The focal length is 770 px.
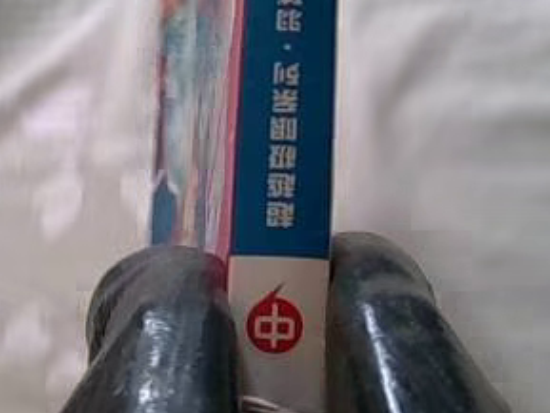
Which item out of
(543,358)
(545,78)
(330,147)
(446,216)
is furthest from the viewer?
(545,78)

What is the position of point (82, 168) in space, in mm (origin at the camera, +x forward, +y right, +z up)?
(317, -82, 16)

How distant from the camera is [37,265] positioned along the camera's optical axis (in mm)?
282

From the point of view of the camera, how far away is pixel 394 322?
75 millimetres

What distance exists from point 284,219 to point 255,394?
2.0cm

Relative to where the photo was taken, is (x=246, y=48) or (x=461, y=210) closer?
(x=246, y=48)

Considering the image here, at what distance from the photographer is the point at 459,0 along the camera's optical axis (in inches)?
15.18

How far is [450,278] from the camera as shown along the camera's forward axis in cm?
27.2

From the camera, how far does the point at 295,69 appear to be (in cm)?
9.0

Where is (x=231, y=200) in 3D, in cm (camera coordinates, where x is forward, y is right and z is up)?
(8.6, -0.5, 0.1)

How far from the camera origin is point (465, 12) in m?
0.378

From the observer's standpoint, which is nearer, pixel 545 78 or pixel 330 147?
pixel 330 147

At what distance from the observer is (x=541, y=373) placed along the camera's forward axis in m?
0.245

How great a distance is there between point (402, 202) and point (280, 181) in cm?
21.6

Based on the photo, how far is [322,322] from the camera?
3.26 inches

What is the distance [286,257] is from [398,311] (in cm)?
1.4

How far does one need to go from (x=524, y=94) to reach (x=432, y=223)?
0.087m

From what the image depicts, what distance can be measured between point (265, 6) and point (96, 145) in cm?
24.5

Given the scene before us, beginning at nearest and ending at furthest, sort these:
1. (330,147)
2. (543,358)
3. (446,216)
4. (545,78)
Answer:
(330,147)
(543,358)
(446,216)
(545,78)

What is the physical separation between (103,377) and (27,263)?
231 millimetres

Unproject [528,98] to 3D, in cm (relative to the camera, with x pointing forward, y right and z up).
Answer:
(33.5, 10.7, 4.6)

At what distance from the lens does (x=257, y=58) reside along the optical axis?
9.0 centimetres

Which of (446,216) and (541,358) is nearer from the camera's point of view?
(541,358)
